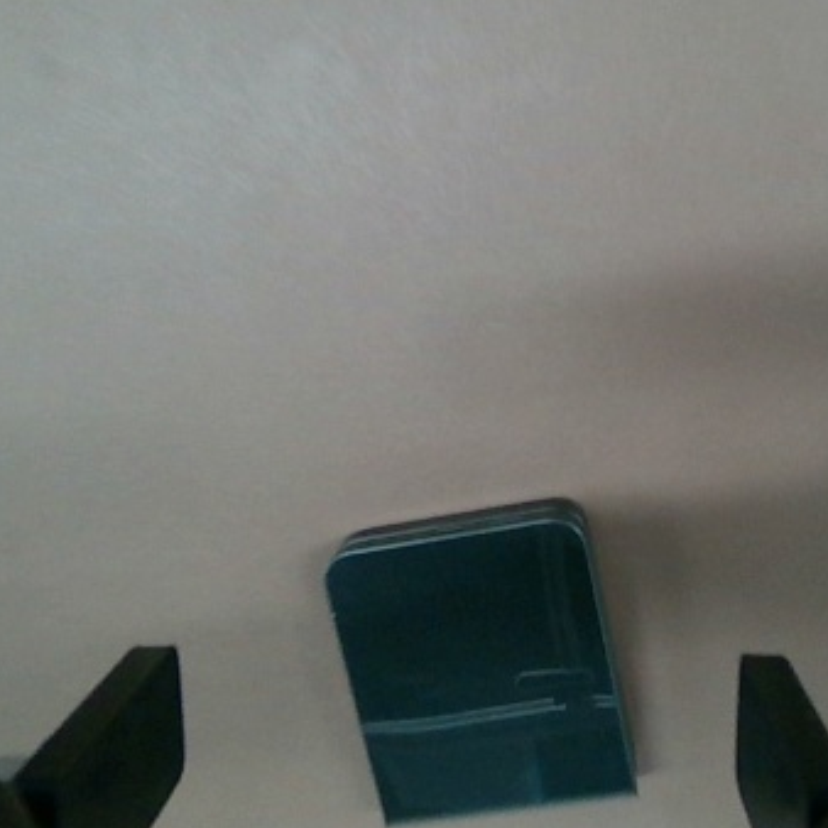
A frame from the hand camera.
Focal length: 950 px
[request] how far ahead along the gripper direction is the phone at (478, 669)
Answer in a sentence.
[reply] Projected onto the approach axis, the distance from the fingertips to the phone at (478, 669) comes to 0.090 m.
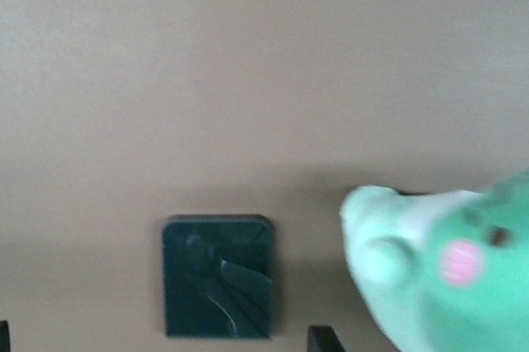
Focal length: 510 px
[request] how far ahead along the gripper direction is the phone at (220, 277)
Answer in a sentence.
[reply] Projected onto the approach axis, the distance from the fingertips to the phone at (220, 277) comes to 0.175 m.
